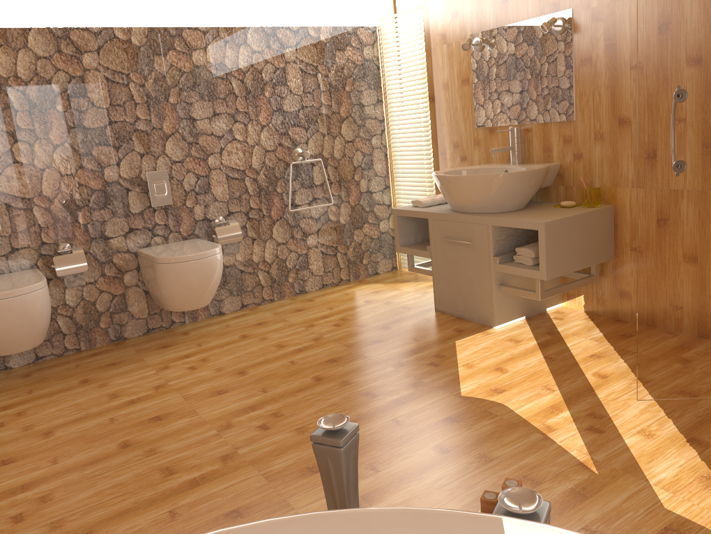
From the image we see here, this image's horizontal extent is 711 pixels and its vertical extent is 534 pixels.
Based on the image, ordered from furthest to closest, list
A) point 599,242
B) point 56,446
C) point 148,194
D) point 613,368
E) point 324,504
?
point 148,194
point 599,242
point 613,368
point 56,446
point 324,504

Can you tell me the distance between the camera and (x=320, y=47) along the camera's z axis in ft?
13.1

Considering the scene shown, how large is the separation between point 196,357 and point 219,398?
1.95 feet

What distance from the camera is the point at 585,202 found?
3005 millimetres

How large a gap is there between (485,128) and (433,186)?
61cm

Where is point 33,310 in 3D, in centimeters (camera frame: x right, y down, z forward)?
(-149, 20, 285)

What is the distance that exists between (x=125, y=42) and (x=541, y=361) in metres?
2.70

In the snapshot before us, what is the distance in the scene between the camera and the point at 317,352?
10.0 feet

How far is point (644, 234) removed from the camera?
2.05m

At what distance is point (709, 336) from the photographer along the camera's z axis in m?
2.10

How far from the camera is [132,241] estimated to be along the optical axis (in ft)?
11.5

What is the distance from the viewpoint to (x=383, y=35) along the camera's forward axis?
4234 mm

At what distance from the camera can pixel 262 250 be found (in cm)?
395

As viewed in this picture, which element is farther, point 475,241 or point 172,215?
point 172,215

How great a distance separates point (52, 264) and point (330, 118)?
1.92 m

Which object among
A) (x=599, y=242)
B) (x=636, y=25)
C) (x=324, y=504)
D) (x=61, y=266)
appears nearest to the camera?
(x=324, y=504)

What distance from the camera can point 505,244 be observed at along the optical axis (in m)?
3.08

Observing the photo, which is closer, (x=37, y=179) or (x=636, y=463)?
(x=636, y=463)

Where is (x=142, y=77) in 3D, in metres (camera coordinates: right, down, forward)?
(-1.18, -1.05, 3.42)

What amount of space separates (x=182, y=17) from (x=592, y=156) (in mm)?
2352

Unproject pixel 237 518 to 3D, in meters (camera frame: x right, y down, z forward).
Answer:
(-0.34, 0.73, 1.79)

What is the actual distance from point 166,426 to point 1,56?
2.04 meters

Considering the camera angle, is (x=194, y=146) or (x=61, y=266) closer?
(x=61, y=266)
